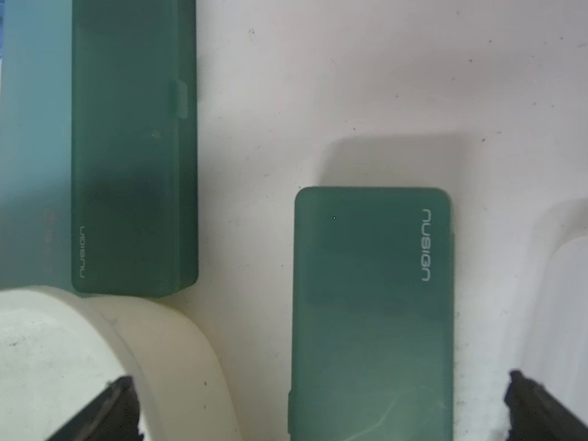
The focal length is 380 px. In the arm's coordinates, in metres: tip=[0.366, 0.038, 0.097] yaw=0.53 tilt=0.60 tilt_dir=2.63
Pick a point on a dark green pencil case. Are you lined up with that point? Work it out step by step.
Dark green pencil case: pixel (371, 344)
Spot straight below the gripper: (367, 320)
Gap right in the image: about 0.002 m
Gap up in the image: about -0.010 m
Image right, in the arm's axes = (cos(yaw), sin(yaw)) = (cos(0.53), sin(0.53)) = (0.863, 0.506)
Image up, in the arm's axes = (-sin(yaw), cos(yaw)) = (-0.506, 0.863)
Move = gap right * image right + gap up * image up = 0.002 * (0.863, 0.506) + (-0.010) * (-0.506, 0.863) = (0.007, -0.008) m
Goal = tip + move = (0.366, 0.038) + (0.007, -0.008) = (0.373, 0.030) m
Distance to move = sqrt(0.007^2 + (-0.008)^2) = 0.011 m
Lined up (within 0.02 m)? 0.011 < 0.02, so yes
